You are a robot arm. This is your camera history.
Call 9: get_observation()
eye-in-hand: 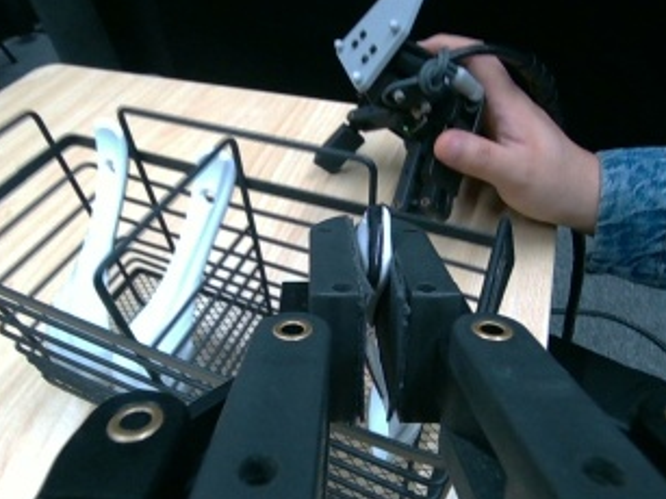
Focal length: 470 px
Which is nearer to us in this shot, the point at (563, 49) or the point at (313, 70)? point at (563, 49)
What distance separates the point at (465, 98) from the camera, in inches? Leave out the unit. 11.2
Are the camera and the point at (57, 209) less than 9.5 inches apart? No
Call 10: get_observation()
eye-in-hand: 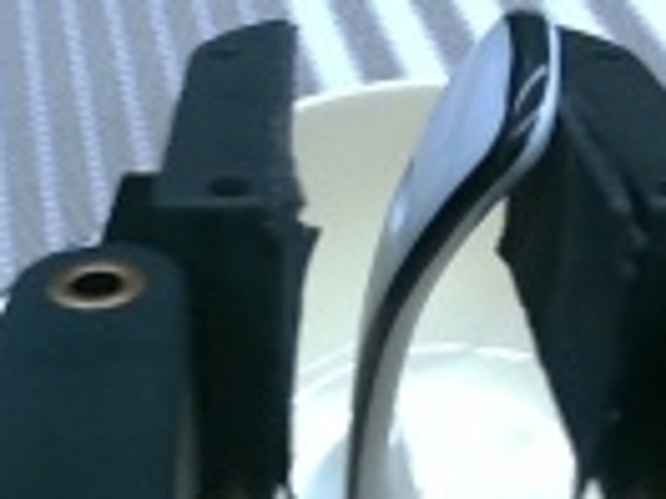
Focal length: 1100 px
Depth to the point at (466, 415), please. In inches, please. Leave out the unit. 8.1
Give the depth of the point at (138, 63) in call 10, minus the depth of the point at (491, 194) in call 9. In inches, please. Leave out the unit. -2.4
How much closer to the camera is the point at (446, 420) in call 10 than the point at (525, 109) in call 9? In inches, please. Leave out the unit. 3.3
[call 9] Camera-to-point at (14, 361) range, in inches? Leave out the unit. 11.2
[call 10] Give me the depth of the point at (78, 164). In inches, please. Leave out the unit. 11.3
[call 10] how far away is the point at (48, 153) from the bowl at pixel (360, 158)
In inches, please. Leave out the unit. 4.7
